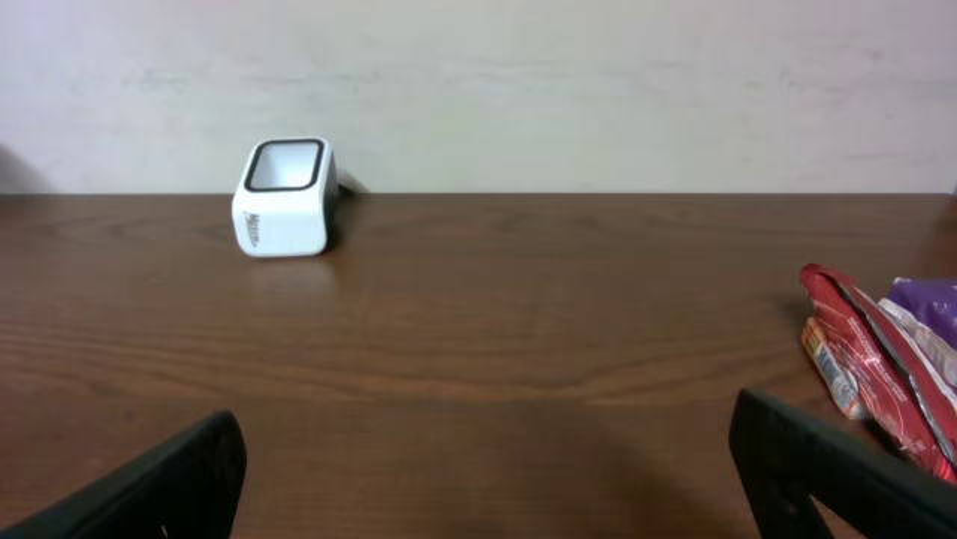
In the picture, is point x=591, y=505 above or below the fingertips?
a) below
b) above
a
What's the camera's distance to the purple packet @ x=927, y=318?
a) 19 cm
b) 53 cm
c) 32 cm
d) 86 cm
c
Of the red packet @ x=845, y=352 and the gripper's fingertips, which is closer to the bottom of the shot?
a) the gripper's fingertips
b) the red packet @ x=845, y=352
a
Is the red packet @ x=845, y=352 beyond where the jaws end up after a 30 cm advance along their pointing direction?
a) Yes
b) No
b
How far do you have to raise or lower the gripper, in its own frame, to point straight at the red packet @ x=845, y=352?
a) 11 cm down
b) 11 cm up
a
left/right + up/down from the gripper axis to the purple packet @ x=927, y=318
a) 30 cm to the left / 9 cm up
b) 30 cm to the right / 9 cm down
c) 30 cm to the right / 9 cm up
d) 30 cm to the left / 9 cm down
b
